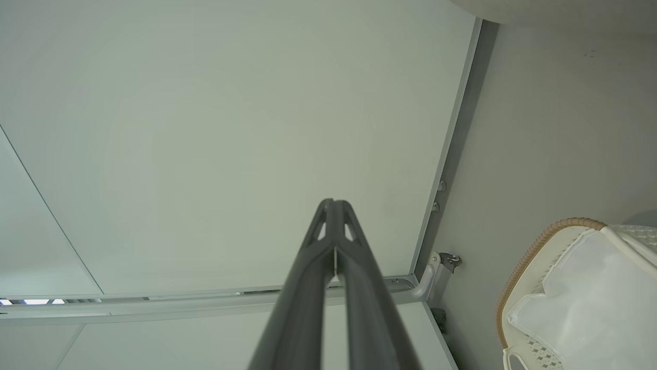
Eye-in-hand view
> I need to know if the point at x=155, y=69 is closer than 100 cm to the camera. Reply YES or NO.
YES
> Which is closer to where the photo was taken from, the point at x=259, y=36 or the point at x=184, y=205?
The closer one is the point at x=259, y=36.
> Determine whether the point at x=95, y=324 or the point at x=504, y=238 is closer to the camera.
The point at x=504, y=238, by the look of it.
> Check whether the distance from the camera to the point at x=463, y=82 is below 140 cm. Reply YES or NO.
YES
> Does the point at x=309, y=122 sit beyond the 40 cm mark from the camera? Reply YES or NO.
YES
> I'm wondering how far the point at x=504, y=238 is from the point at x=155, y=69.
I get 92.8 cm.
